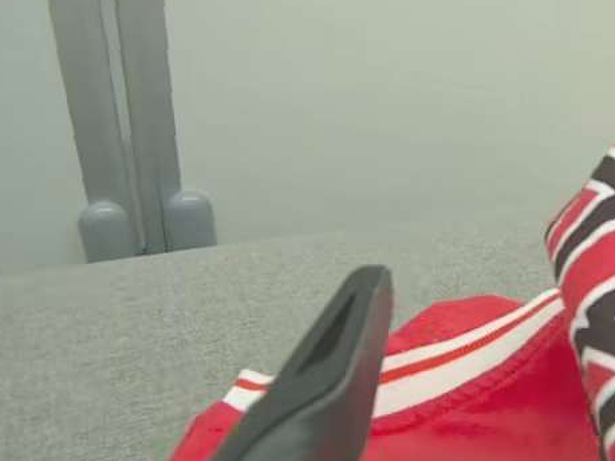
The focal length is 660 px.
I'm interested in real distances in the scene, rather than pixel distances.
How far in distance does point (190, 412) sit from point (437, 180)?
0.533m

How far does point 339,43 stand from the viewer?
625mm

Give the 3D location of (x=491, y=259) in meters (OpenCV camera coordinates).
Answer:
(0.099, 0.015, 0.349)

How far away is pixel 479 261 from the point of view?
346 mm

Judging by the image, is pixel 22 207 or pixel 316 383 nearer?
pixel 316 383

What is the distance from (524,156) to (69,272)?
55.2 centimetres

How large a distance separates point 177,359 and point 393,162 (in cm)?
47.0

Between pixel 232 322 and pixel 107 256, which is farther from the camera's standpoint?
pixel 107 256

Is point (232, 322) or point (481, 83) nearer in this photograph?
point (232, 322)

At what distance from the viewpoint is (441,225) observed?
38.7 centimetres

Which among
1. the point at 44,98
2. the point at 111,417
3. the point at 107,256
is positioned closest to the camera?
the point at 111,417

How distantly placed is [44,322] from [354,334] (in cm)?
24.7

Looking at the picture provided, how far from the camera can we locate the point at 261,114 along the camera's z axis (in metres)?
0.643

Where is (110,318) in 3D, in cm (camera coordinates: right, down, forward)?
(-8.0, 3.8, 30.9)

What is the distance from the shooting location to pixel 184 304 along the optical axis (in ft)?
1.041

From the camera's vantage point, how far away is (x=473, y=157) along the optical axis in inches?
28.95

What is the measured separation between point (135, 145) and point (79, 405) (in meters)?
0.400

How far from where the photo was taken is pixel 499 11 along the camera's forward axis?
2.124ft

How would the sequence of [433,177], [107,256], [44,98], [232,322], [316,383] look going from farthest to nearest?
[433,177]
[107,256]
[44,98]
[232,322]
[316,383]

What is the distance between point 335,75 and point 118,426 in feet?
1.491

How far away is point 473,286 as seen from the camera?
321 millimetres

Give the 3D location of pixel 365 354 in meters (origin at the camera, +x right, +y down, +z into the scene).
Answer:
(0.008, 0.017, 0.089)

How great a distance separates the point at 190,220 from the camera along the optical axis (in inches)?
26.58
